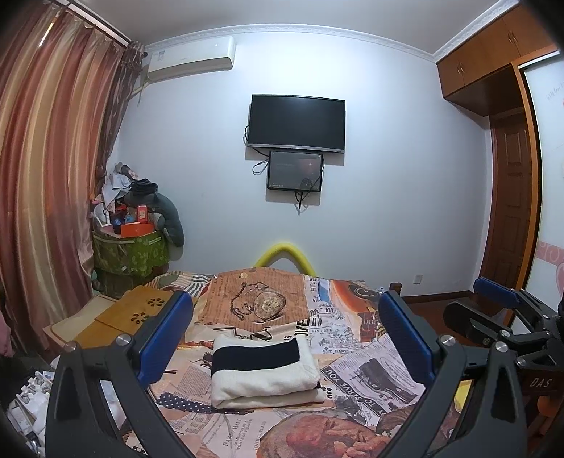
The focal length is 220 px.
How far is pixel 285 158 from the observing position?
1581 mm

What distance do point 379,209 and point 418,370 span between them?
1.819m

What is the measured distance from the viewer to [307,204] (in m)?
1.711

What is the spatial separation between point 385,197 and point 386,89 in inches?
38.86

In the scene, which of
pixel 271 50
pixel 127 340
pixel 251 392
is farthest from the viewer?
pixel 271 50

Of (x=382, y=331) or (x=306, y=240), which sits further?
(x=306, y=240)

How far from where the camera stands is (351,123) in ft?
5.227

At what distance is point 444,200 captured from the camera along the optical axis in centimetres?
167.2

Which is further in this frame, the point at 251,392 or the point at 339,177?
the point at 339,177

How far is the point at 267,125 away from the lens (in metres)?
1.549

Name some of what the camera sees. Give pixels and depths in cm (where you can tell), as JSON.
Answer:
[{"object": "dark television", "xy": [296, 123], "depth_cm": 153.8}, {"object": "smaller screen", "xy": [294, 170], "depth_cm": 159.4}, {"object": "wooden lap tray", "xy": [129, 315], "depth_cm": 66.0}, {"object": "black band", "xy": [257, 356]}, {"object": "green box", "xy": [131, 251], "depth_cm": 130.9}, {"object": "bed", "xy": [361, 402], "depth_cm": 32.6}]

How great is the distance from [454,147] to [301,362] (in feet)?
7.500

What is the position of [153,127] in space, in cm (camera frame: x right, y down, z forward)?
(-116.7, -92.2, 162.6)

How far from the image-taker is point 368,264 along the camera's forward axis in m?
1.783

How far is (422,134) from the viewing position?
1578 mm

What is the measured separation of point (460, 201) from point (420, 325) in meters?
2.354

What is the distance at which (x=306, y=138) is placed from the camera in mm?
1554

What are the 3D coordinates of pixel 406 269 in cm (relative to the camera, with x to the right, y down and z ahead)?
(113.4, 36.5, 179.1)
